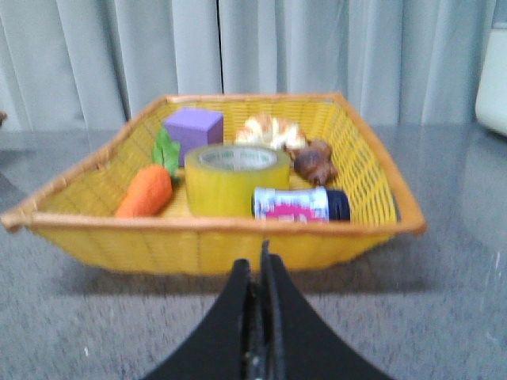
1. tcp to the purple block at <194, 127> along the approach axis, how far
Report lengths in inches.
14.9 inches from the fingertips.
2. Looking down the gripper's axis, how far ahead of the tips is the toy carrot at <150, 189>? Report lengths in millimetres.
266 millimetres ahead.
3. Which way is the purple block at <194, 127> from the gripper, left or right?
Left for the purple block at <194, 127>.
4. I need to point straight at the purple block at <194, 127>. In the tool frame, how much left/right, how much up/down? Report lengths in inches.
Aligning the claw with the purple block at <194, 127> in the tool frame takes 3.0 inches left and 1.4 inches down.
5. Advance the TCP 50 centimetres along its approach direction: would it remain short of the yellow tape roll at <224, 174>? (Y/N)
N
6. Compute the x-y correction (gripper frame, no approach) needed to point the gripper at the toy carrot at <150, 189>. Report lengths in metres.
To line the gripper up with the toy carrot at <150, 189> in its own frame, it should move 0.106 metres left and 0.075 metres down.
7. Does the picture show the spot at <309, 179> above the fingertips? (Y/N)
Y.
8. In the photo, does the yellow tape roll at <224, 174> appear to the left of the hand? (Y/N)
Y
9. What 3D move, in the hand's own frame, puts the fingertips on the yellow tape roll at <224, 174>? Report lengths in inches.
You'd move 1.2 inches left, 2.0 inches down and 9.5 inches forward.
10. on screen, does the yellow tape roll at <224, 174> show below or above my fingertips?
The yellow tape roll at <224, 174> appears above the fingertips in the photo.
